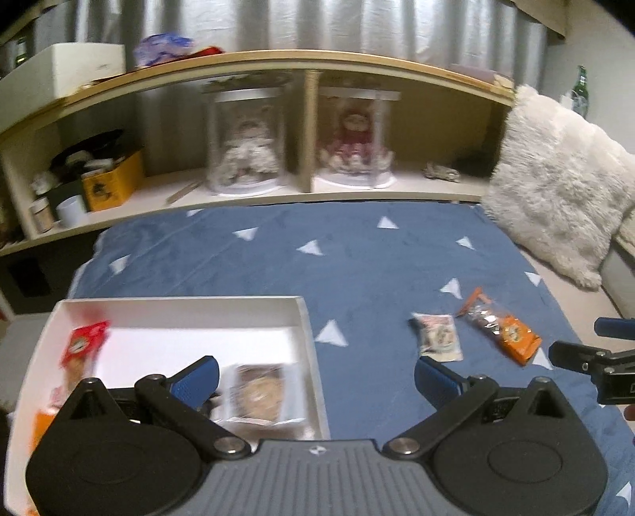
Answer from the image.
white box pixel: (198, 331)
